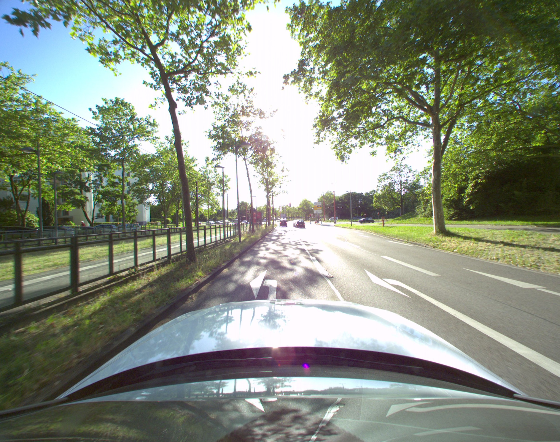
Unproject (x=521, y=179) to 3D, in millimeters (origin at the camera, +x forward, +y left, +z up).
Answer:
(19082, -21645, 3670)

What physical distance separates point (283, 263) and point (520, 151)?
26.6 metres

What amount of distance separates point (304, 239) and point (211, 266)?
11406 mm

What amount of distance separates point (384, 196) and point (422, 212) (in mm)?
11751

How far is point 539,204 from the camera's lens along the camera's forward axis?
17.4 metres

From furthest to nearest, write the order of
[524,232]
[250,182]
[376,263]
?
[250,182] → [524,232] → [376,263]

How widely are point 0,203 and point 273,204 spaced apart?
149ft

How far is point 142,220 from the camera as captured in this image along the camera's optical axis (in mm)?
64674

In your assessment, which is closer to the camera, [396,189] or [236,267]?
[236,267]

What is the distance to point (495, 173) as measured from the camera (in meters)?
21.5

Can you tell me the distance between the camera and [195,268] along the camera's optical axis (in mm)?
5571

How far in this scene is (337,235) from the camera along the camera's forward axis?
1975 centimetres

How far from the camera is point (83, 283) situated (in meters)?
3.65

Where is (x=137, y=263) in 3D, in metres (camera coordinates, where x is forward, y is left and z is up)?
(5.90, 4.11, -1.21)

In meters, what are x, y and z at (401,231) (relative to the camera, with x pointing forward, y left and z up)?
(17.98, -10.13, -1.02)

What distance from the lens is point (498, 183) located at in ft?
68.3

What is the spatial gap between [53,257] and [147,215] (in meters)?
76.1

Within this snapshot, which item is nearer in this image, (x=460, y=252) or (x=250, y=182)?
(x=460, y=252)

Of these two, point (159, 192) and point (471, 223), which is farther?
point (159, 192)

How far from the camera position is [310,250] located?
10629mm

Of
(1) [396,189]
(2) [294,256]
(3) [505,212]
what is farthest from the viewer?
(1) [396,189]

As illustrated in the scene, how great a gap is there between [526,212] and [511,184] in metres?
4.55

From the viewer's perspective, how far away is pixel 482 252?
27.9 ft
